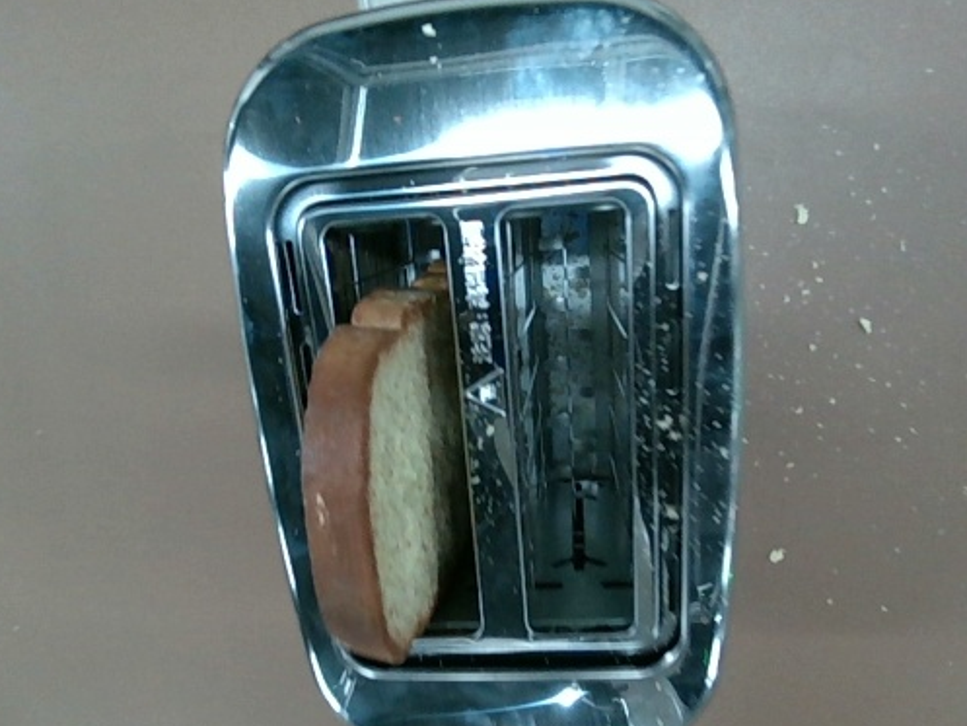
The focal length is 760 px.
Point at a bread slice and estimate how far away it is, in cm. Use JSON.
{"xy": [382, 436], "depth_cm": 19.8}
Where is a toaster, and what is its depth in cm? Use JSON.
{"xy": [530, 141], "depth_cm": 20.3}
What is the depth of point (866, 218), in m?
0.37
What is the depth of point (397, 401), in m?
0.20
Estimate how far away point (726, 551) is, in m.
0.24
